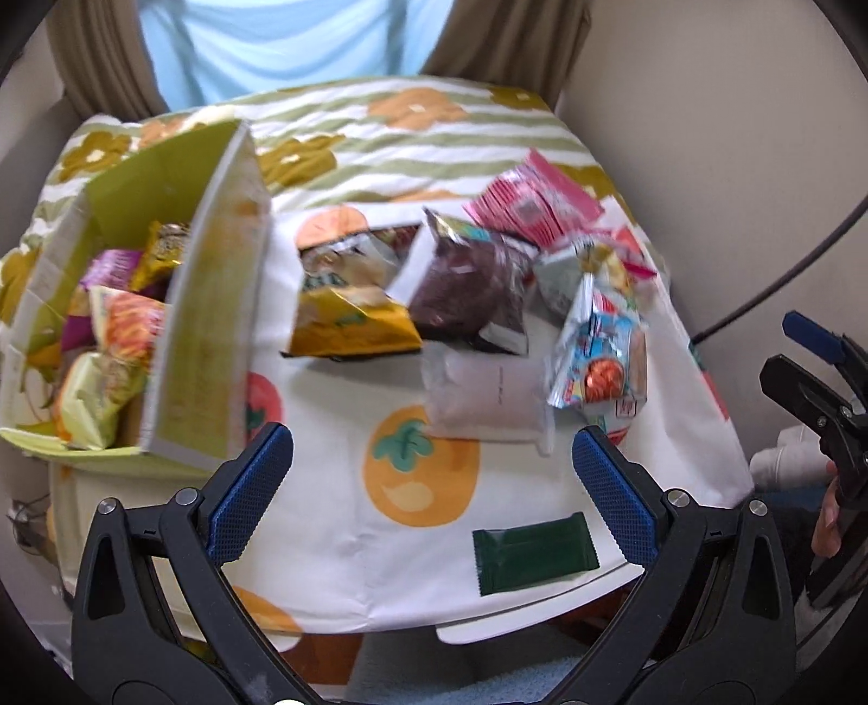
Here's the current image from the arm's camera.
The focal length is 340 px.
If they were exactly equal in size, which would fill more of the frame: the dark green bar or the pink pack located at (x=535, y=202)? the dark green bar
Suppose someone stood far beyond both objects, looking straight back toward the camera. Which would be farther from them, the dark green bar or the pink pack? the dark green bar
